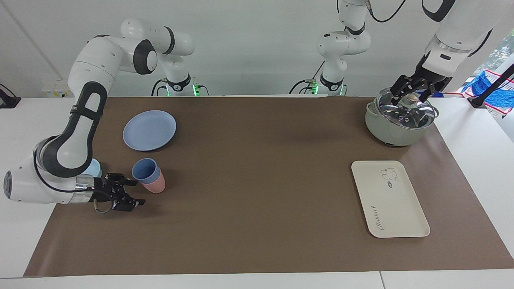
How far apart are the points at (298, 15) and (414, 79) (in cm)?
110.6
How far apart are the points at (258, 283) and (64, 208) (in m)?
0.74
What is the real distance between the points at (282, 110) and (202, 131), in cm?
39.6
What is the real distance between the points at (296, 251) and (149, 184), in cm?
55.1
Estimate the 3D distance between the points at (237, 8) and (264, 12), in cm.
17.1
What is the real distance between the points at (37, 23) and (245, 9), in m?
1.27
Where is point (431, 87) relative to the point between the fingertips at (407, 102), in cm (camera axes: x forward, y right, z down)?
-6.8, 2.4, -2.8
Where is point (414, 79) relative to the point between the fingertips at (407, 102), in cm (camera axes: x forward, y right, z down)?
-9.0, -3.6, -4.4
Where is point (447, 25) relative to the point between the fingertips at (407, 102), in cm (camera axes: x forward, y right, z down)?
-20.4, -3.5, -13.5
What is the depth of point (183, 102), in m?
1.22
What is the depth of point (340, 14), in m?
1.05
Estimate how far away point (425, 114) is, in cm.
101.7
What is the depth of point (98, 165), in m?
0.97
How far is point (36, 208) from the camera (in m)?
0.89
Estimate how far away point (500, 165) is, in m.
1.05
